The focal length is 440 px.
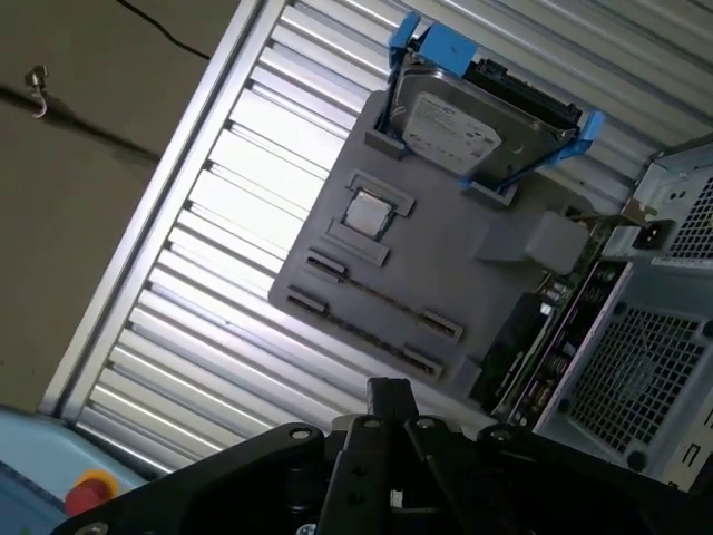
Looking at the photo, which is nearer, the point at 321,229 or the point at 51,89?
the point at 321,229

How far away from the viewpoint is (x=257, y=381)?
39.1 centimetres

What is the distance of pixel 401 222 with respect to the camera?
1.238ft

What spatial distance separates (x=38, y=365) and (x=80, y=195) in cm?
48.8

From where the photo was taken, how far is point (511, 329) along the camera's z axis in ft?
1.098

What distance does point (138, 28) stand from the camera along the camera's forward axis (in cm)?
115.3

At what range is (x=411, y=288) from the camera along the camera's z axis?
37.9cm

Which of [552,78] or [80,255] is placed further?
[80,255]

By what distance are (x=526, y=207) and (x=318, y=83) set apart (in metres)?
0.209

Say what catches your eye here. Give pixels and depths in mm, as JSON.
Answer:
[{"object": "gray holder", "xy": [446, 279], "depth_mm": 379}, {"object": "hard drive", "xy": [468, 124], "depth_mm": 267}, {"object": "slatted table", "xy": [223, 279], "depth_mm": 387}]

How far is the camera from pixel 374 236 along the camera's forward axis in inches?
14.72

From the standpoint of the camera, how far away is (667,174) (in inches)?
14.48

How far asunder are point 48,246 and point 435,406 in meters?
1.217

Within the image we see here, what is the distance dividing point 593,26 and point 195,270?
1.329 feet

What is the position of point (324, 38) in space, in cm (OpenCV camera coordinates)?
(-2.8, -20.2, 37.7)

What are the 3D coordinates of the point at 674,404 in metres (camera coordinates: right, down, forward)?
(0.170, 0.070, 0.233)

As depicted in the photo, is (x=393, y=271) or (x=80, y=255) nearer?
(x=393, y=271)

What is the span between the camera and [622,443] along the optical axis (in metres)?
0.254
